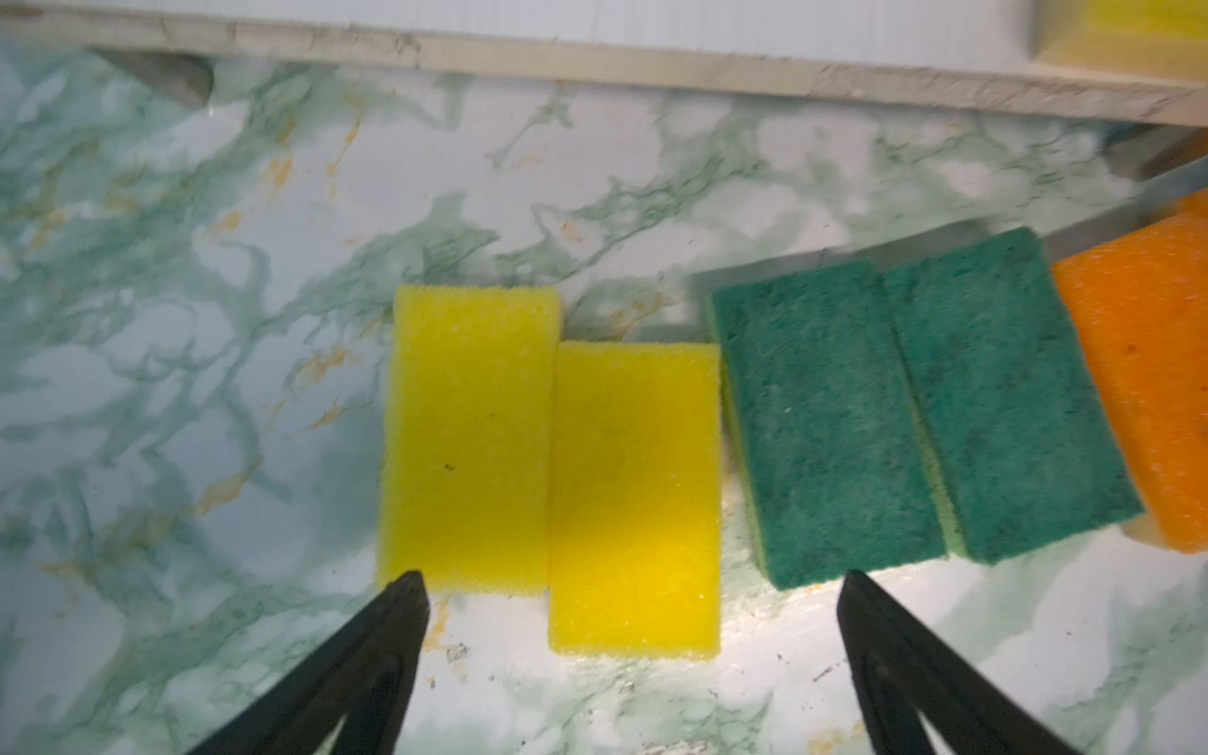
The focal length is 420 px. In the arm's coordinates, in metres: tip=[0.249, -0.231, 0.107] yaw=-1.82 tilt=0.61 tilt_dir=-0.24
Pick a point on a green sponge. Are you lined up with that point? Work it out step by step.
Green sponge: at (1029, 457)
Spot straight below the gripper: (627, 516)
Error right in the picture: about 0.160 m
Error up in the picture: about 0.020 m
Picture right, in the arm's axes = (cos(yaw), sin(yaw)) = (cos(-1.82), sin(-1.82)) = (-0.247, -0.969)
Picture up, in the arm's axes = (-sin(yaw), cos(yaw)) = (0.969, -0.247)
Move = error right * picture right + error up * picture up = 0.160 * (-0.247, -0.969) + 0.020 * (0.969, -0.247) = (-0.020, -0.160) m
Goal = tip + move = (0.249, -0.231) + (-0.020, -0.160) = (0.229, -0.391) m
Distance to move = sqrt((-0.020)^2 + (-0.160)^2) = 0.161 m
Lined up (within 0.02 m)? 0.161 >= 0.02, so no
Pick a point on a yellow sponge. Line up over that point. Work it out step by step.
Yellow sponge: at (635, 480)
Spot straight below the gripper: (627, 516)
Error right in the picture: about 0.004 m
Error up in the picture: about 0.012 m
Picture right, in the arm's axes = (cos(yaw), sin(yaw)) = (cos(-1.82), sin(-1.82)) = (-0.247, -0.969)
Picture up, in the arm's axes = (-sin(yaw), cos(yaw)) = (0.969, -0.247)
Move = error right * picture right + error up * picture up = 0.004 * (-0.247, -0.969) + 0.012 * (0.969, -0.247) = (0.011, -0.007) m
Goal = tip + move = (0.249, -0.231) + (0.011, -0.007) = (0.260, -0.238) m
Distance to move = sqrt(0.011^2 + (-0.007)^2) = 0.013 m
Already lined up (within 0.02 m)? 0.013 < 0.02, so yes
